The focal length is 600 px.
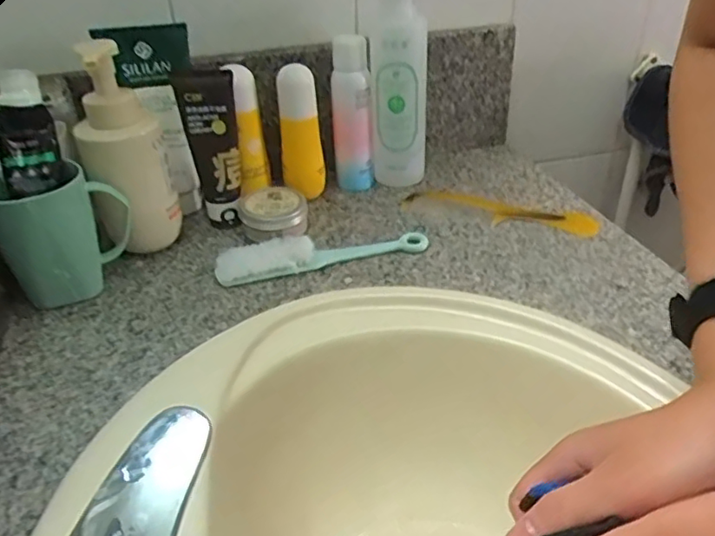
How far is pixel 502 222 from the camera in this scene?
24.75 inches

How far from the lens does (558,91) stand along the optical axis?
795 mm

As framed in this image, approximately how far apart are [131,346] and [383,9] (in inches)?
16.63

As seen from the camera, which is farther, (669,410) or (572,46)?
(572,46)

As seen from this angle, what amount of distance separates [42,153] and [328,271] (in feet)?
0.869

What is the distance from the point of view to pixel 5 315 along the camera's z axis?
0.502m

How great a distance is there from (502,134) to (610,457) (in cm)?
58.4

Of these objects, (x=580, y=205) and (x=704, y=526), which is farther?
(x=580, y=205)

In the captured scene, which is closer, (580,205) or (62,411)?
(62,411)

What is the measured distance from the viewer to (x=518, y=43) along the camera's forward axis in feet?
2.413

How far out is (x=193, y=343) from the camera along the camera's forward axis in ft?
1.609

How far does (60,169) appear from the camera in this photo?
1.680 ft

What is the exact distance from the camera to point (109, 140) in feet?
1.702

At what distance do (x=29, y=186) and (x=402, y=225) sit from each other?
0.347 metres

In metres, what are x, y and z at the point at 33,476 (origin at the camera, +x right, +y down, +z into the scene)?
(-0.210, 0.135, 0.389)

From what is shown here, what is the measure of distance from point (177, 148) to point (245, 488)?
36.6cm

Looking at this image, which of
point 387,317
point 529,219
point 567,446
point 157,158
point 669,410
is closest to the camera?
point 669,410

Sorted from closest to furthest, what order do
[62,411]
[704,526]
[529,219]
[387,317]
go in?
[704,526] < [62,411] < [387,317] < [529,219]

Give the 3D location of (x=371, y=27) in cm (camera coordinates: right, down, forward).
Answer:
(1.6, -26.2, 65.0)

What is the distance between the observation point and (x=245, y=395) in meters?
0.439

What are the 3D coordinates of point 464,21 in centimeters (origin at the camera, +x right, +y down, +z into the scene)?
(12.4, -28.4, 68.6)

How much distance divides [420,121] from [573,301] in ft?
0.907

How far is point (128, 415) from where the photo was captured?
412 millimetres
